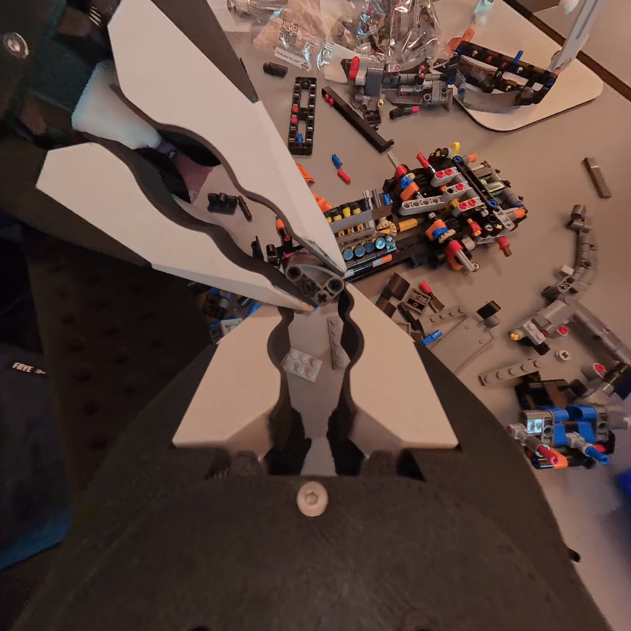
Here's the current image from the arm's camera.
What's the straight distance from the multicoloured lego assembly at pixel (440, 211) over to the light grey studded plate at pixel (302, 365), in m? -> I'd say 0.166 metres.
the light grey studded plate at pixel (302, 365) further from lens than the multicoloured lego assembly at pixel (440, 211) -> No
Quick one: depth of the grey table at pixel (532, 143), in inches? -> About 10.5 inches from the camera.
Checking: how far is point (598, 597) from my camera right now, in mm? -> 150 millimetres, roughly.
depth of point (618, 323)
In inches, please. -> 8.1 inches, roughly.
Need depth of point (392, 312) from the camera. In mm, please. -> I'd say 203 millimetres.
